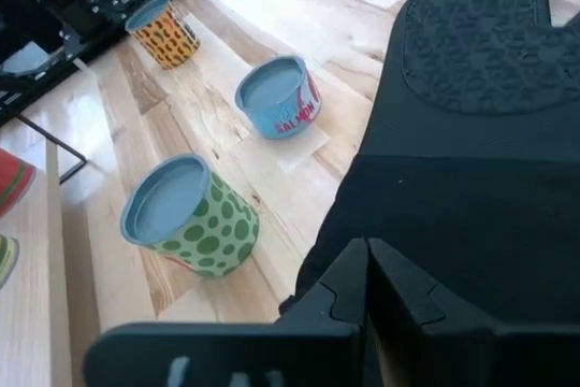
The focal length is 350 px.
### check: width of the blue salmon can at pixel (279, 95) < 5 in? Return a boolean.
True

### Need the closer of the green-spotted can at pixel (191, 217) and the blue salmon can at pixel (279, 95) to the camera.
The green-spotted can.

